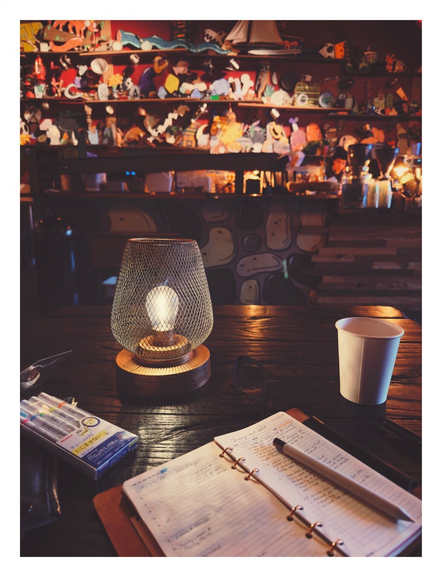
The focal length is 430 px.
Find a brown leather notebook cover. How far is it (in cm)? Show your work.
Position in the image: (137, 531)
Endpoints: (105, 526), (418, 537)
Span in the image = √((418 - 105)² + (537 - 526)²) = 313 px
True span ≈ 22.1 cm
Depth = focal length × true span / span in the image = 430 × 22.1 / 313 = 30.4 cm
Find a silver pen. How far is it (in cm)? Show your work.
Position in the image: (342, 481)
Endpoints: (273, 440), (414, 522)
Span in the image = √((414 - 273)² + (522 - 440)²) = 163 px
True span ≈ 12.4 cm
Depth = focal length × true span / span in the image = 430 × 12.4 / 163 = 32.7 cm
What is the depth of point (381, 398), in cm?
45.3
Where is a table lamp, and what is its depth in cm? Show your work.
Position in the image: (161, 318)
Endpoints: (161, 395), (162, 238)
Span in the image = √((162 - 161)² + (395 - 238)²) = 157 px
True span ≈ 17.7 cm
Depth = focal length × true span / span in the image = 430 × 17.7 / 157 = 48.5 cm
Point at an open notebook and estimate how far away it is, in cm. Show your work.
Position in the image: (266, 500)
Endpoints: (125, 491), (420, 509)
Span in the image = √((420 - 125)² + (509 - 491)²) = 296 px
True span ≈ 21.9 cm
Depth = focal length × true span / span in the image = 430 × 21.9 / 296 = 31.8 cm
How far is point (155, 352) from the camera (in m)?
0.485
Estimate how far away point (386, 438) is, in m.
0.396
